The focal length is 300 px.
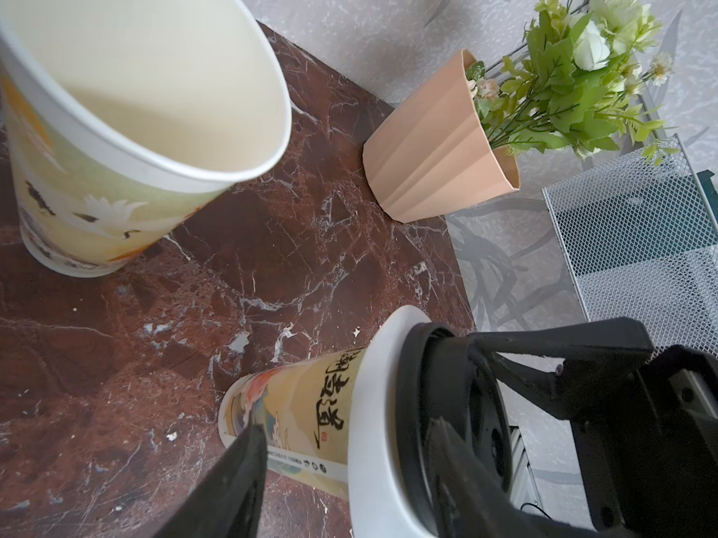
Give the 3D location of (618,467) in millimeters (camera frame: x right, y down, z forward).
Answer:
(124, 89, 150)

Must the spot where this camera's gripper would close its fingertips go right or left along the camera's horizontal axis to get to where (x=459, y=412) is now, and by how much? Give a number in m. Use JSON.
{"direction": "right", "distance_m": 0.042}

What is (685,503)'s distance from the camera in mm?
120

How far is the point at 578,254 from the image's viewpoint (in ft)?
1.776

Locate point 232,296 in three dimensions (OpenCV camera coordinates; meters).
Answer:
(-0.113, 0.023, 0.265)

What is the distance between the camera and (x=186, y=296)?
236 millimetres

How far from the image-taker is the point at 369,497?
0.364 feet

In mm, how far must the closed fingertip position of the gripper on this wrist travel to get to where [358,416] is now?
25

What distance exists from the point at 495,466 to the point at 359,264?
307 millimetres

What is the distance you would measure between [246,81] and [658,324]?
671 millimetres

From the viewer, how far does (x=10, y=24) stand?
0.205ft

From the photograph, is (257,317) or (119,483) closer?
(119,483)

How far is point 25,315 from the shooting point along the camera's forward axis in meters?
0.166

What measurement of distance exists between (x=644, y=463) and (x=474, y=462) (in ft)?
0.407

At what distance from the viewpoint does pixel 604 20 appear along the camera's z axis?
0.316 metres

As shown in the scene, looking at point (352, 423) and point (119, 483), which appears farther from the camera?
point (119, 483)

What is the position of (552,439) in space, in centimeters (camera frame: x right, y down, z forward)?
(42.7, 35.4, 68.9)

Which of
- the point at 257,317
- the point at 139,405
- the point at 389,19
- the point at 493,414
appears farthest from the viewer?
the point at 389,19

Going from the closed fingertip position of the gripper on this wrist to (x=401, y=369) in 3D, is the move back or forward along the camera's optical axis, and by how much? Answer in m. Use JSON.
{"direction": "forward", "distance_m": 0.034}

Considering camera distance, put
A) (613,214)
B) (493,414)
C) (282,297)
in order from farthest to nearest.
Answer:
(613,214) > (282,297) > (493,414)

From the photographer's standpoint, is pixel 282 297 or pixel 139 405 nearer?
pixel 139 405

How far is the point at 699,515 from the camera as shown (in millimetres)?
114

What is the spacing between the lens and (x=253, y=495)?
83 millimetres

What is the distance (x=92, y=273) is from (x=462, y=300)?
2.073 feet

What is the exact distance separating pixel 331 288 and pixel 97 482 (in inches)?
9.75

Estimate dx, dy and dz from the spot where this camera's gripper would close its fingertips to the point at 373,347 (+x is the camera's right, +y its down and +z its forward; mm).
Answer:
(10, -18, 39)

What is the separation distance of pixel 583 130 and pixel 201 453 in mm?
479
